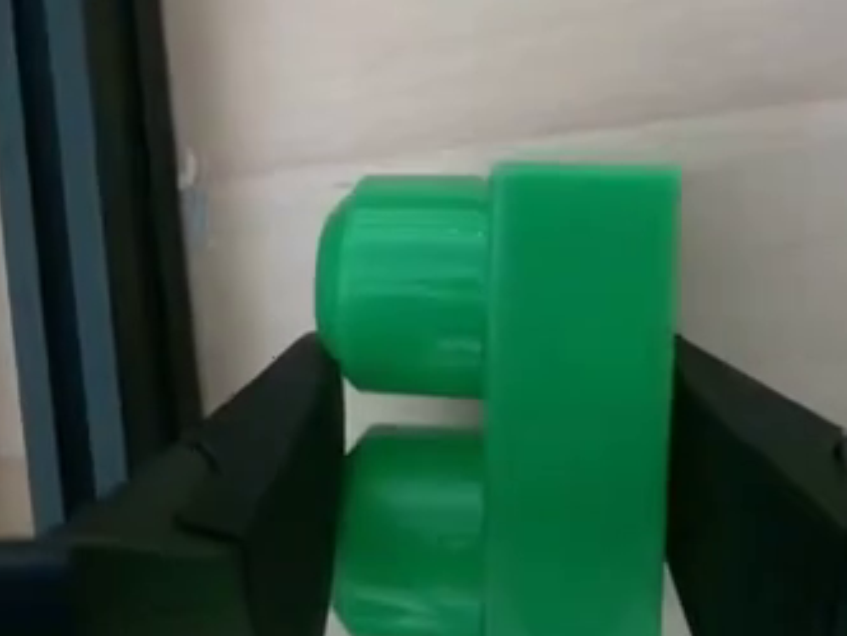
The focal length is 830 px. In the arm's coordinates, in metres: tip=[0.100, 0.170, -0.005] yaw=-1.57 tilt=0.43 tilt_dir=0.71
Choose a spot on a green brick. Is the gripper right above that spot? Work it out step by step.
Green brick: at (530, 387)
Where the gripper would land: (479, 359)
Error right in the picture ≈ 0.010 m
Error up in the picture ≈ 0.003 m
Picture right, in the arm's axes = (cos(yaw), sin(yaw)) = (cos(-1.57), sin(-1.57)) = (0.001, -1.000)
Picture up, in the arm's axes = (-sin(yaw), cos(yaw)) = (1.000, 0.001)
Move = error right × picture right + error up × picture up = 0.010 × (0.001, -1.000) + 0.003 × (1.000, 0.001) = (0.003, -0.010) m
Target = tip + move = (0.100, 0.170) + (0.003, -0.010) = (0.103, 0.160) m
Length of the move = √(0.003² + (-0.010)²) = 0.010 m
Lined up (within 0.02 m)? 0.010 < 0.02, so yes
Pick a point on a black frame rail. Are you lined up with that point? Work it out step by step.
Black frame rail: at (69, 131)
Where the gripper would land: (479, 359)
Error right in the picture ≈ -0.059 m
Error up in the picture ≈ 0.032 m
Picture right, in the arm's axes = (cos(yaw), sin(yaw)) = (cos(-1.57), sin(-1.57)) = (0.001, -1.000)
Picture up, in the arm's axes = (-sin(yaw), cos(yaw)) = (1.000, 0.001)
Move = error right × picture right + error up × picture up = -0.059 × (0.001, -1.000) + 0.032 × (1.000, 0.001) = (0.032, 0.059) m
Target = tip + move = (0.100, 0.170) + (0.032, 0.059) = (0.132, 0.229) m
Length of the move = √(0.032² + 0.059²) = 0.067 m
Lined up (within 0.02 m)? 0.067 ≥ 0.02, so no
